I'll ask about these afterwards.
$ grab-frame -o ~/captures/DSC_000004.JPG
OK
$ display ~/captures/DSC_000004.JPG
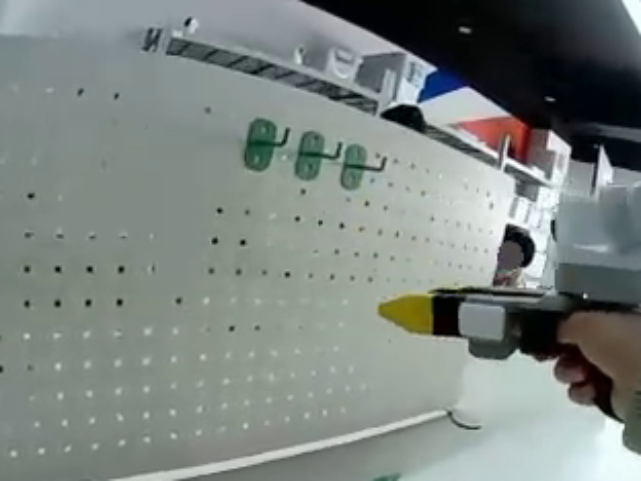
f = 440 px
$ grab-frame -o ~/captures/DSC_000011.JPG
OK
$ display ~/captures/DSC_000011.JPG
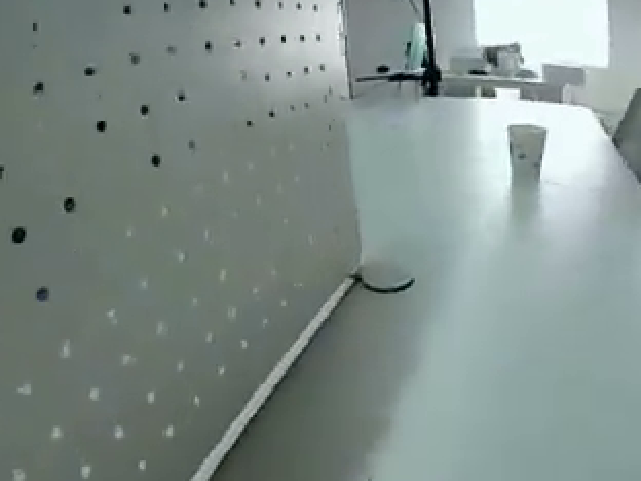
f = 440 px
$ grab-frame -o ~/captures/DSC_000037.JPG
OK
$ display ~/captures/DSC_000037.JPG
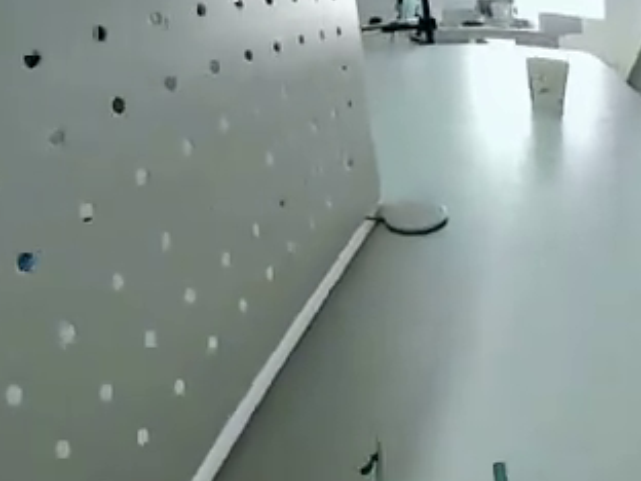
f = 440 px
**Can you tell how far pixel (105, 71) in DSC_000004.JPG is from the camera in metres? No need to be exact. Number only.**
0.28

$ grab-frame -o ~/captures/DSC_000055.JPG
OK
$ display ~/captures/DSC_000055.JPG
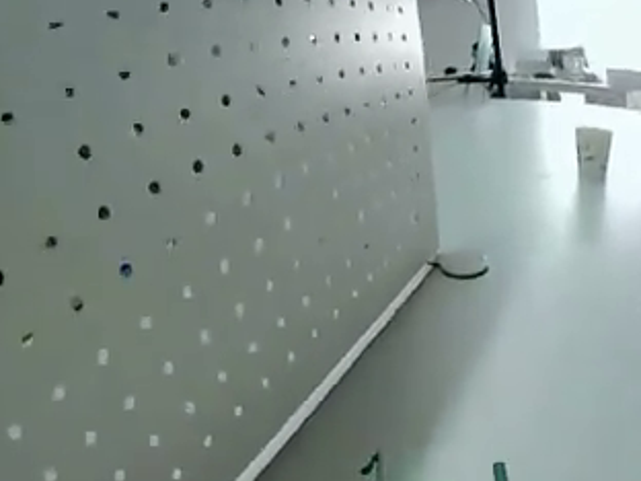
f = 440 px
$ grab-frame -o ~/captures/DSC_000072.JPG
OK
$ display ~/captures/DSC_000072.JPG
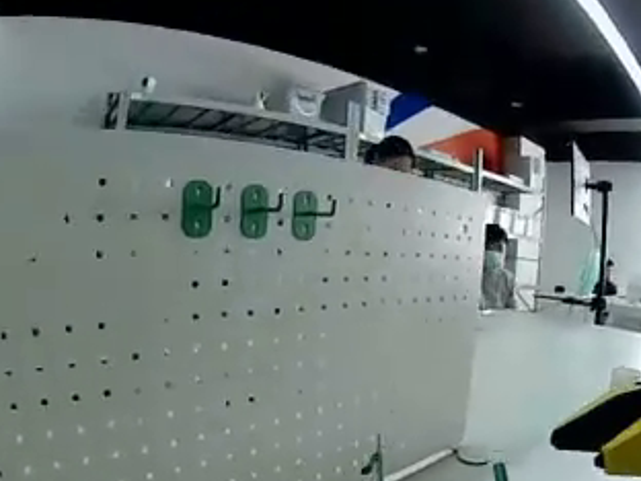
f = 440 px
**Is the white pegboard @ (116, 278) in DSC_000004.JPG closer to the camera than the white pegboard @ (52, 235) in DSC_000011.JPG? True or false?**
false

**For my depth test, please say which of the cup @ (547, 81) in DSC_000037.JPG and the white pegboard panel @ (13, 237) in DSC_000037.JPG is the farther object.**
cup

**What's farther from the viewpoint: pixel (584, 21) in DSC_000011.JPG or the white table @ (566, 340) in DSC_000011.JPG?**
pixel (584, 21) in DSC_000011.JPG

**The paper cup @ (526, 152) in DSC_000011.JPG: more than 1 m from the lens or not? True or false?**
false

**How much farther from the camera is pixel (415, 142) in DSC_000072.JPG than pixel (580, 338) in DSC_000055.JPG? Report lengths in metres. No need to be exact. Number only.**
4.09

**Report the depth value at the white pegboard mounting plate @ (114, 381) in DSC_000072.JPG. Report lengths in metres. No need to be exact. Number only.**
0.29

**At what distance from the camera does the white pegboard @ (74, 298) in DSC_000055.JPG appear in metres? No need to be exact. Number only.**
0.15

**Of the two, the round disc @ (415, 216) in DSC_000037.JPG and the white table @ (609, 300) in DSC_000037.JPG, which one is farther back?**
round disc

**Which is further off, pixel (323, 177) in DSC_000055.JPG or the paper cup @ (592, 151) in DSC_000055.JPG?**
paper cup @ (592, 151) in DSC_000055.JPG

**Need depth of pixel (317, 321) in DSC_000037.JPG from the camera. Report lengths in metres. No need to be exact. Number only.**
0.25

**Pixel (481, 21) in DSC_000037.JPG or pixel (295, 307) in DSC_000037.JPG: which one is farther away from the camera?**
pixel (481, 21) in DSC_000037.JPG

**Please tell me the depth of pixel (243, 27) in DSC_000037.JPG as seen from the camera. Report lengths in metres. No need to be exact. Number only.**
0.18

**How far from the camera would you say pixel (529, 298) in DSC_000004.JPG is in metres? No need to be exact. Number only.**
0.24

